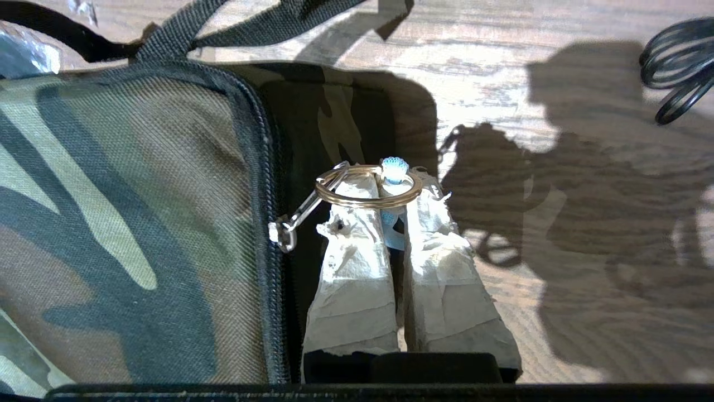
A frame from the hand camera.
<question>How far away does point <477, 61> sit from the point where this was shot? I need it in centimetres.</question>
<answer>It's roughly 24 cm from the lens.</answer>
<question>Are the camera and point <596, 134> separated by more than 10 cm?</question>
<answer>yes</answer>
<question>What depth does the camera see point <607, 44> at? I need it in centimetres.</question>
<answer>Maybe 22 cm.</answer>
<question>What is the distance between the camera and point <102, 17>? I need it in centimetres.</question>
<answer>About 35 cm.</answer>
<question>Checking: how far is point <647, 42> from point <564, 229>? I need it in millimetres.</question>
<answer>Just about 125 mm.</answer>
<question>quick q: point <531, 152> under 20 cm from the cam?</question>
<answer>no</answer>
